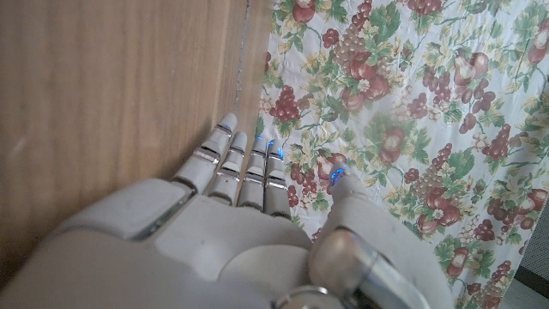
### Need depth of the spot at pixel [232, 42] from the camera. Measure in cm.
21.6

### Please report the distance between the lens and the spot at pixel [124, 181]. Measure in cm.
9.1

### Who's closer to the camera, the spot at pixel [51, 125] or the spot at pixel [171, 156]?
spot at pixel [51, 125]

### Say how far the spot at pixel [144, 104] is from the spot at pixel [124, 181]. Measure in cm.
3.6

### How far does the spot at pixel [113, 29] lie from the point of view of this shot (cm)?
7.4

